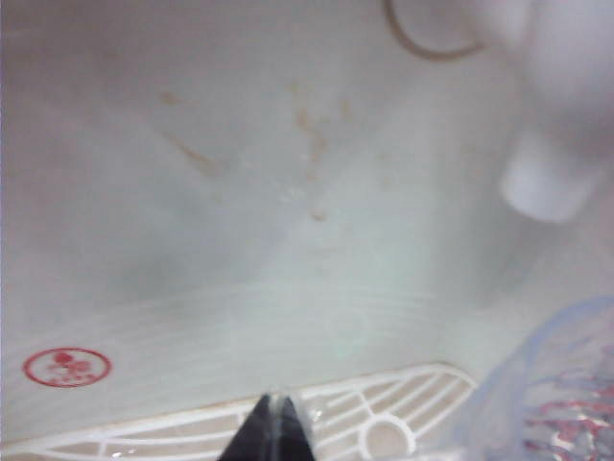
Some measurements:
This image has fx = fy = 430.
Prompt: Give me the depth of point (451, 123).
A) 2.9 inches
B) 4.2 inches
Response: B

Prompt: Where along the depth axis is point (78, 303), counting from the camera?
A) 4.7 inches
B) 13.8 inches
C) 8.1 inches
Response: A

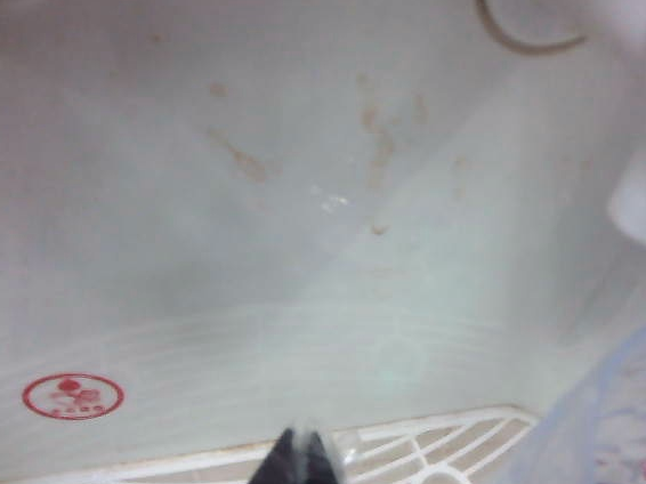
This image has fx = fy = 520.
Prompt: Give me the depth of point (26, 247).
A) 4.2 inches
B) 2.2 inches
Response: A

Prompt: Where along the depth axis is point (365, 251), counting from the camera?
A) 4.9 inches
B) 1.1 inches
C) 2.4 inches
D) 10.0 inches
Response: A

